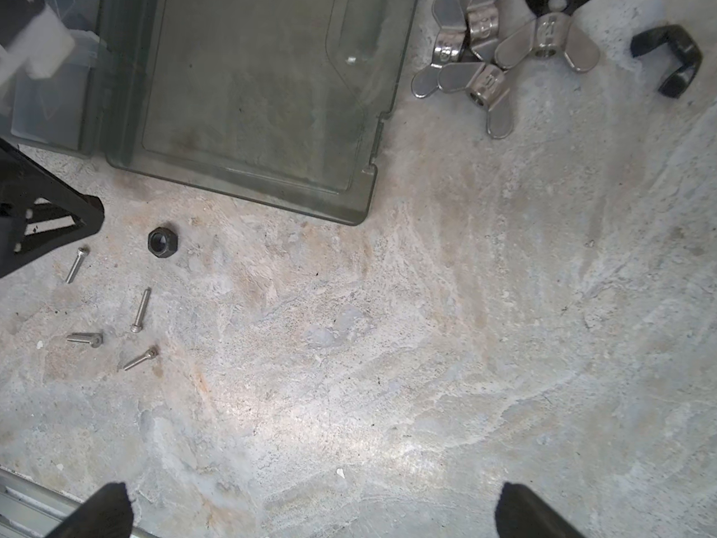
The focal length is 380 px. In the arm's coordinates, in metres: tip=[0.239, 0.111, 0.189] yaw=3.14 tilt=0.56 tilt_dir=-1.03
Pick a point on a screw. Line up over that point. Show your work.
Screw: pixel (137, 324)
Going straight down, the gripper lands at: (388, 363)
Offset right in the image ~ -0.212 m
Offset up in the image ~ 0.023 m
Image right, in the arm's axes = (cos(yaw), sin(yaw)) = (cos(3.14), sin(3.14)) = (-1.000, 0.002)
Image up, in the arm's axes = (-sin(yaw), cos(yaw)) = (-0.002, -1.000)
Move = offset right * image right + offset up * image up = -0.212 * (-1.000, 0.002) + 0.023 * (-0.002, -1.000) = (0.212, -0.023) m
New position = tip + move = (0.239, 0.111) + (0.212, -0.023) = (0.451, 0.088) m
Distance to move = sqrt(0.212**2 + (-0.023)**2) = 0.213 m
Lined up already (within 0.02 m)? 0.213 >= 0.02, so no
